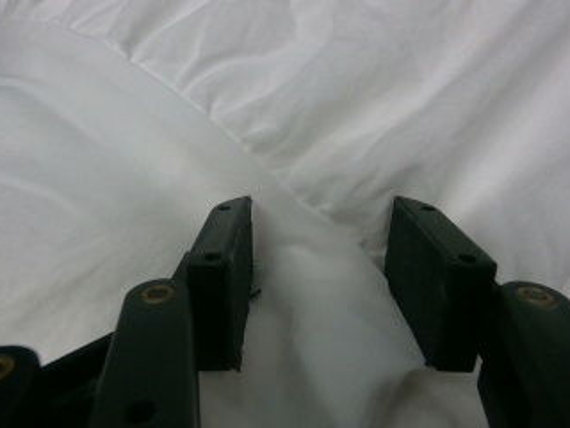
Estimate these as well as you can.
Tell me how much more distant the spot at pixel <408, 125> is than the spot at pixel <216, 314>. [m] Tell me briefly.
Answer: Estimated 0.041 metres.
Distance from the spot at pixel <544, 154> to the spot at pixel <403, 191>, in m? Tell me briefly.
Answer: About 0.041 metres, straight-line.
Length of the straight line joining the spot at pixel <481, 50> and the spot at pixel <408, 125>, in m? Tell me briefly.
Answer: Straight line: 0.034 metres.
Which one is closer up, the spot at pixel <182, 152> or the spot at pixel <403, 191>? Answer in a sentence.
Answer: Pretty sure it's the spot at pixel <403, 191>.
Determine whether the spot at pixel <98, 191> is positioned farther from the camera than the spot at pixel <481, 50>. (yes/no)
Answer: Yes.
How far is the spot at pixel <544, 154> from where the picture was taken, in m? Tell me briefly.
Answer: 0.110 metres or so.
